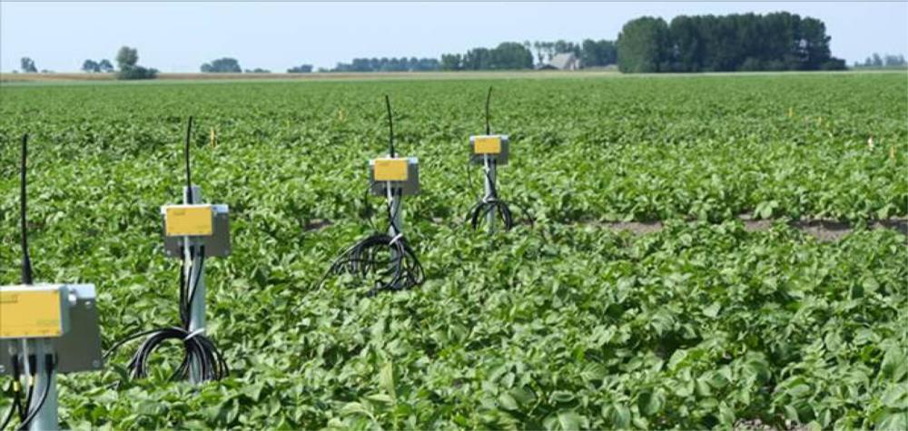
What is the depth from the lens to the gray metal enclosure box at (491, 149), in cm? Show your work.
Edges: (469, 149), (509, 149)
Real size across the view ≈ 32.0 cm
Size in pixels = 509 - 469 = 40 px
Focal length ≈ 1270 px
Depth = focal length × real size / size in pixels = 1270 × 32.0 / 40 = 1016.0 cm
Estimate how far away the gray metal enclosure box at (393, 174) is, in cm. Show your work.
Edges: (369, 176), (419, 176)
Real size across the view ≈ 31.4 cm
Size in pixels = 419 - 369 = 50 px
Depth = focal length × real size / size in pixels = 1270 × 31.4 / 50 = 797.6 cm
